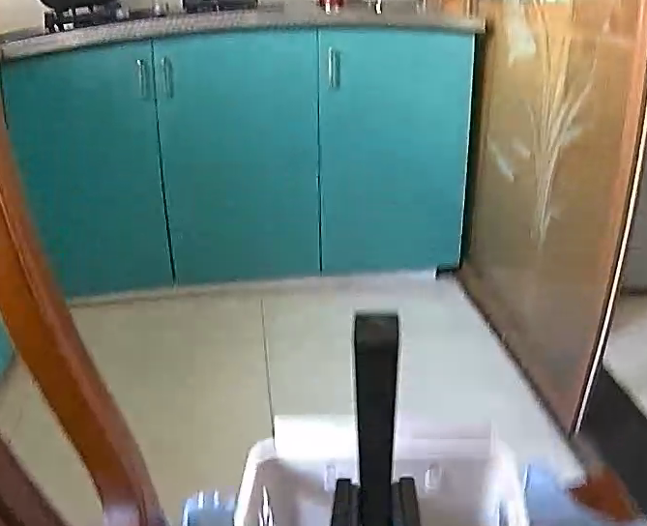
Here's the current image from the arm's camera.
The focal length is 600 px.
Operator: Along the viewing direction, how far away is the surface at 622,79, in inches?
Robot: ~35.8 inches
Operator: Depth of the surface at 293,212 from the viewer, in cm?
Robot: ~166.1 centimeters
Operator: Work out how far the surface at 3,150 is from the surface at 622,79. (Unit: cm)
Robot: ~96.3 centimeters
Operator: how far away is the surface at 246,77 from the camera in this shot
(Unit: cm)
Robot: ~148.6 centimeters
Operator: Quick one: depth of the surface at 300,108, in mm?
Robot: ~1539 millimeters
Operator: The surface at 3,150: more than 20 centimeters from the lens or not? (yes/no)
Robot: Yes
